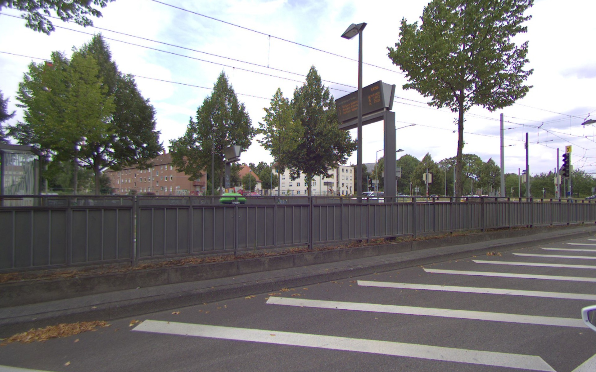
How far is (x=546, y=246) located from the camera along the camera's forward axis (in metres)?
7.85

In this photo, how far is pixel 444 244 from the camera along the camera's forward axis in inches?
284

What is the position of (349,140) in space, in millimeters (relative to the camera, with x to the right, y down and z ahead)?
(5621, -5183, 34832)

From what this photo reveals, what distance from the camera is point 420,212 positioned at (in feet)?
23.9

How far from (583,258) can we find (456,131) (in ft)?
13.4

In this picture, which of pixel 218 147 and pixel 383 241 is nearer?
pixel 383 241

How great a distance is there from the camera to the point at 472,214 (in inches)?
327

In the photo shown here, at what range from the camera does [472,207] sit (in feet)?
27.5

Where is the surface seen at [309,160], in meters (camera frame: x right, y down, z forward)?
(1.00, -2.86, 32.36)

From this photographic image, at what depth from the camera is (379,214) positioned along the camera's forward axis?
6604 mm

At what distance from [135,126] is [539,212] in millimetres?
25214

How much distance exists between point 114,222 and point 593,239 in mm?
12260

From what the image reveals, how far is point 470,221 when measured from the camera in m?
8.29

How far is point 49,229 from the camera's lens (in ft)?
12.2

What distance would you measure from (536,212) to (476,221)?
11.8ft

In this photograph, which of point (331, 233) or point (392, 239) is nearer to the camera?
point (331, 233)

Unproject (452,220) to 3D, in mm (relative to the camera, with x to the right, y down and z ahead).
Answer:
(3915, 805, 7859)

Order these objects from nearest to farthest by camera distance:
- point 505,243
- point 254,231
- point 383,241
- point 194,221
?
1. point 194,221
2. point 254,231
3. point 383,241
4. point 505,243

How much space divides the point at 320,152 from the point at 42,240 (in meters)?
32.0

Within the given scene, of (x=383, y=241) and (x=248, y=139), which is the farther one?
(x=248, y=139)

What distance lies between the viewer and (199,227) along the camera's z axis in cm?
460

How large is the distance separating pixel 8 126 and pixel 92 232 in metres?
23.8

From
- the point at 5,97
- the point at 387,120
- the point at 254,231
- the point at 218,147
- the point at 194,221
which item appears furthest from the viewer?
the point at 218,147
